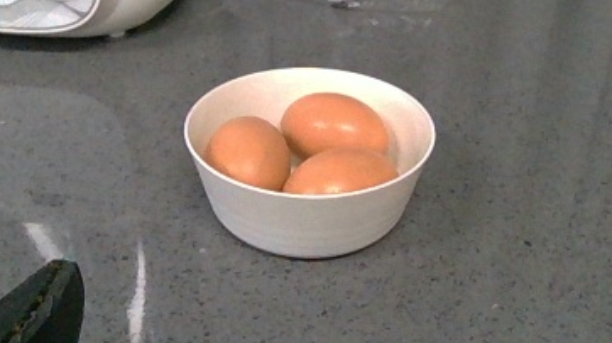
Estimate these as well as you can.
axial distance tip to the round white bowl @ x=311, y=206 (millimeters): 148
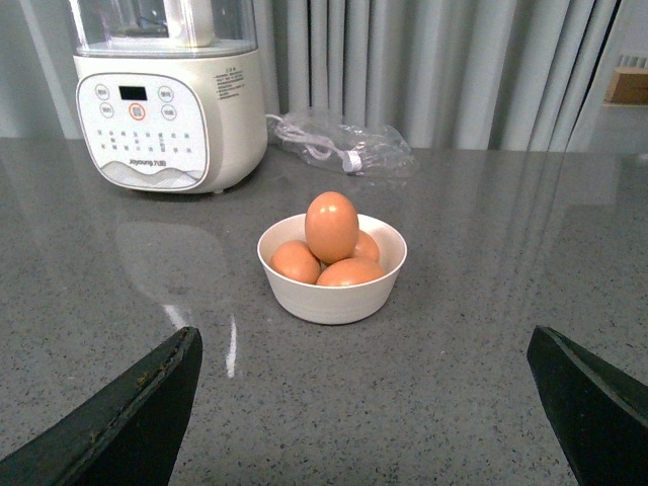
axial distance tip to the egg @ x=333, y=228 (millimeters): 196
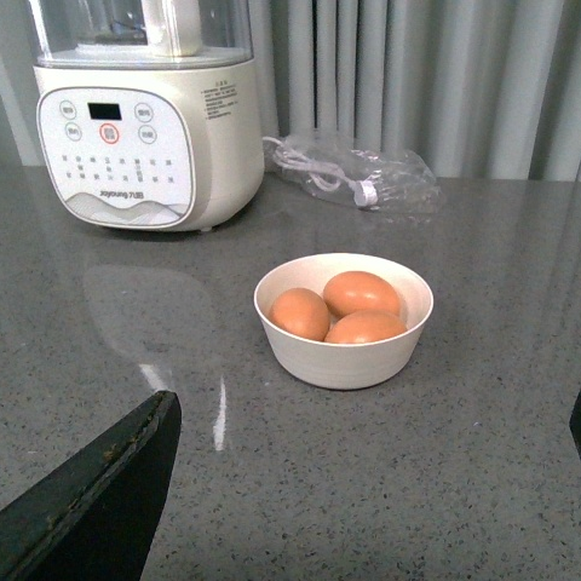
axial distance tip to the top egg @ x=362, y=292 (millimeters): 221
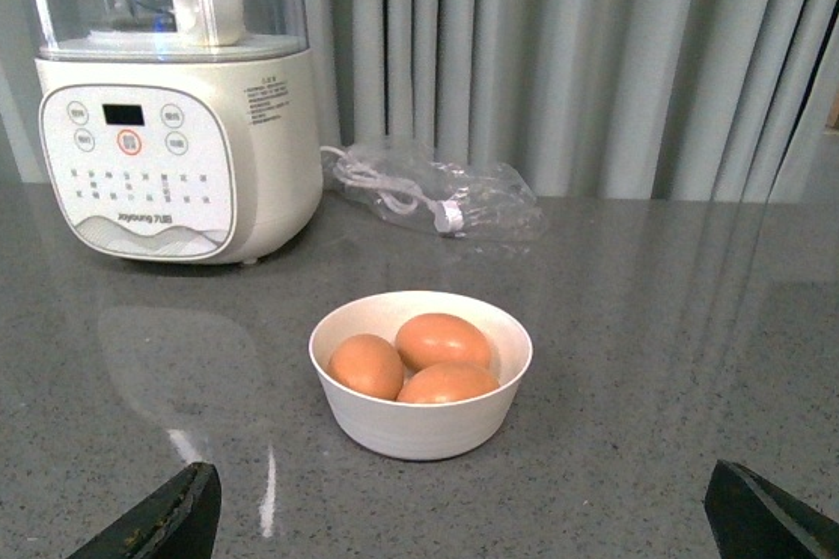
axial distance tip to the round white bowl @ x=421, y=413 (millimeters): 148
